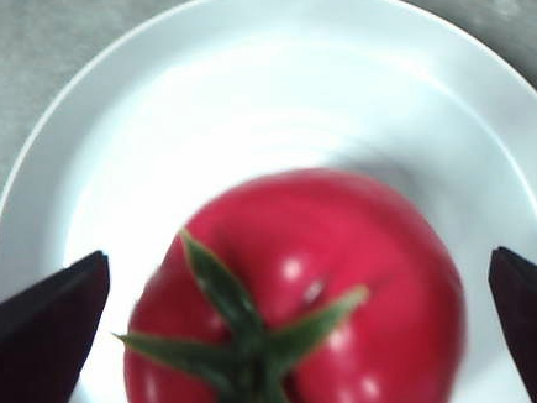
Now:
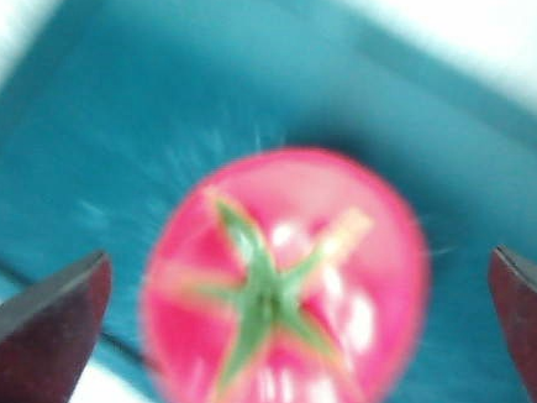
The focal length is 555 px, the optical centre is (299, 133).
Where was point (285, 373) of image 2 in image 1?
out of view
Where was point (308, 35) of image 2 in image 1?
out of view
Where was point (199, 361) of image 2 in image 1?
out of view
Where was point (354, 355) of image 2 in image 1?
out of view
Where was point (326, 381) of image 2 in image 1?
out of view
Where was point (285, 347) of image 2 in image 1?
out of view
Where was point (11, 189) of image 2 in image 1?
out of view
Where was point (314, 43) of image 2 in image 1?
out of view
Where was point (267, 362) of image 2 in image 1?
out of view
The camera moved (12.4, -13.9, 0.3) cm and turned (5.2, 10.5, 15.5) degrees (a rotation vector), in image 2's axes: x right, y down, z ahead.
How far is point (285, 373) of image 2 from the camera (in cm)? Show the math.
In image 1: out of view, so can't triangulate
Depth: about 14.1 cm
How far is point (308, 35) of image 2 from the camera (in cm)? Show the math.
In image 1: out of view, so can't triangulate
Depth: about 21.3 cm
